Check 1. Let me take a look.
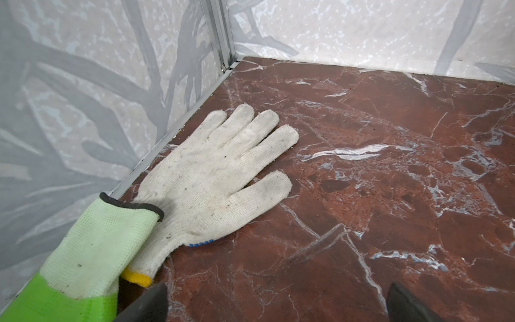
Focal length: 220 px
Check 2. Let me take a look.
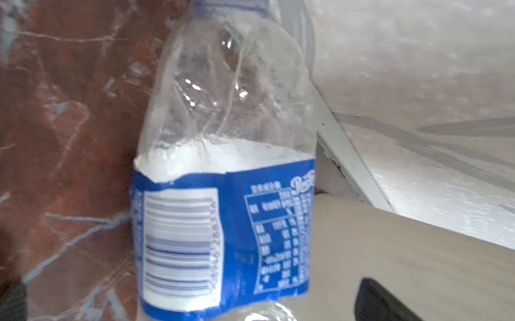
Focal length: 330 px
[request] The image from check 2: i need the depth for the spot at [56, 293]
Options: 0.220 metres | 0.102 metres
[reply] 0.102 metres
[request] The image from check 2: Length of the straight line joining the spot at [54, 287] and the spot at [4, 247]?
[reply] 0.023 metres
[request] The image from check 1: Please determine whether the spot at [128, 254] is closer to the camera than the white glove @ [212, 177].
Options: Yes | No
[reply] Yes
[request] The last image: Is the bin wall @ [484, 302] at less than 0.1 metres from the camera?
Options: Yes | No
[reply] No
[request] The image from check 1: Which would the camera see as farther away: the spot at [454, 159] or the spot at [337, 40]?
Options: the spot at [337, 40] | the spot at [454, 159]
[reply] the spot at [337, 40]
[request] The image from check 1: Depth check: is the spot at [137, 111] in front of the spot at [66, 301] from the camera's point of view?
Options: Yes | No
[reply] No
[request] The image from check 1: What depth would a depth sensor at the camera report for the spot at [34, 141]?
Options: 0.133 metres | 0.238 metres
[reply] 0.238 metres
